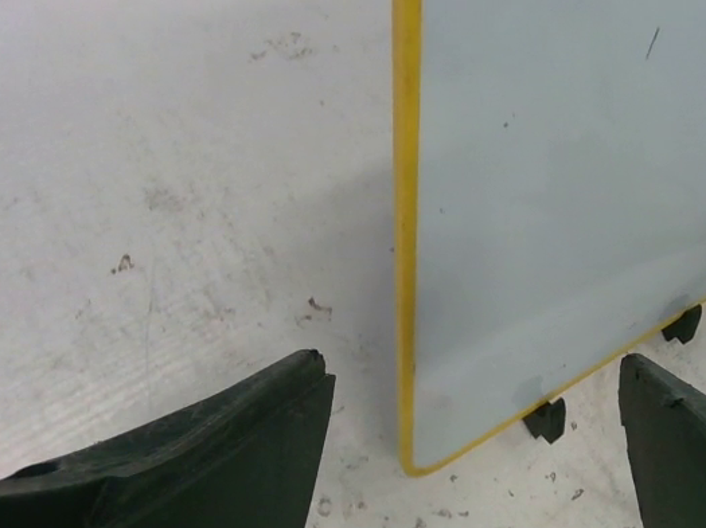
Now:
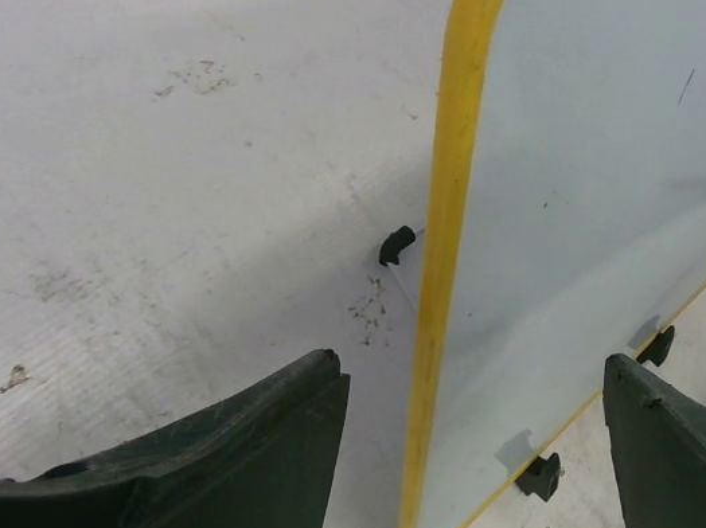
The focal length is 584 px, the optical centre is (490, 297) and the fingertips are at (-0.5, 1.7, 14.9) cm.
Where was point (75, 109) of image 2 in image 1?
[189, 64]
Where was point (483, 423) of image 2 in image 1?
[486, 355]
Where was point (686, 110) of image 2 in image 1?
[654, 69]
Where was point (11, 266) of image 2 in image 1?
[129, 179]
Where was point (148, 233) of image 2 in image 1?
[233, 166]
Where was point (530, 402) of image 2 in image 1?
[539, 347]
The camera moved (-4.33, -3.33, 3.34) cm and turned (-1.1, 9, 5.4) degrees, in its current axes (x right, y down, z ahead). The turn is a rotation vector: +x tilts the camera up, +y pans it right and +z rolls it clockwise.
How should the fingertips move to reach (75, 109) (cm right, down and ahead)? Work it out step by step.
Same point in image 1: (189, 64)
Lens distortion: small
Corrected for the turn = (189, 64) rotated by (1.1, -9, -5.4) degrees = (34, 63)
Shift in y = 63 − 109 = -46 px
Pixels from centre = 63 − 297 = -234 px
Depth = (focal length × move down − pixels from centre × move ahead) ÷ shift = (584 × (-3.33) − (-234) × 3.34) ÷ (-46) = (-1944.72 − (-781.56)) ÷ (-46) = -1163.16 ÷ (-46) = 25.3 cm
Right of the camera ≈ -18.3 cm
Down from the camera ≈ -8.2 cm
Offset = (right, down, depth) − fingertips = (-18.3, -8.2, 25.3) − (-0.5, 1.7, 14.9) = (-17.8, -9.9, 10.4) cm
Between the fingers? no
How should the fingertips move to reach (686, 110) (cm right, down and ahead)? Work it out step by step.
Same point in image 1: (654, 69)
Lens distortion: small
Corrected for the turn = (654, 69) rotated by (1.1, -9, -5.4) degrees = (538, 53)
Shift in x = 538 − 686 = -148 px
Pixels from centre = 538 − 490 = 48 px
Depth = (focal length × move right − pixels from centre × move ahead) ÷ shift = (584 × (-4.33) − 48 × 3.34) ÷ (-148) = (-2528.72 − 160.32) ÷ (-148) = -2689.04 ÷ (-148) = 18.2 cm
Right of the camera = (x − centre x) × depth ÷ focal length = (686 − 490) × 18.2 ÷ 584 = 6.1 cm
Down from the camera = (y − centre y) × depth ÷ focal length = (110 − 297) × 18.2 ÷ 584 = -5.8 cm
Offset = (right, down, depth) − fingertips = (6.1, -5.8, 18.2) − (-0.5, 1.7, 14.9) = (6.6, -7.5, 3.3) cm
Between the fingers? no
